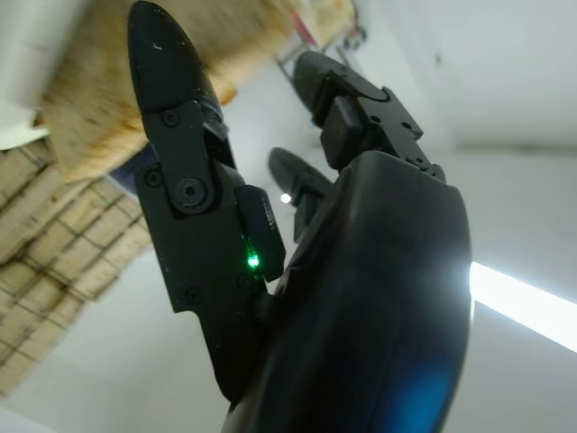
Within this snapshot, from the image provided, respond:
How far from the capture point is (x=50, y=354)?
285.9cm

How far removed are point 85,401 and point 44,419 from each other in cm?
37.5

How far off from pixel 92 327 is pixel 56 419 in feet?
2.958

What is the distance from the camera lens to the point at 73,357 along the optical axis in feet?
9.481

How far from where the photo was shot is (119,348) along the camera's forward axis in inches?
121.35

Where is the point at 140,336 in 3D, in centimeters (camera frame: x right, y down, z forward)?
(-164.6, 144.3, 316.5)

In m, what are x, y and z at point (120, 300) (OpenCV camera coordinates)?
(-1.813, 0.986, 3.056)

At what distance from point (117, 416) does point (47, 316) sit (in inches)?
52.92

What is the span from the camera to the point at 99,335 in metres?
2.991

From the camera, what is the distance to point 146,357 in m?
3.206

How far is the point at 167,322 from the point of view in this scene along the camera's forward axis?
128.57 inches

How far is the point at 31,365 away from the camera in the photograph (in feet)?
8.642

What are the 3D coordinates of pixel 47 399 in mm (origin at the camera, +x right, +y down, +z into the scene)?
(-2385, 1894, 2676)

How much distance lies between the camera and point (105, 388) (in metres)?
3.060

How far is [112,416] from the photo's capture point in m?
2.919
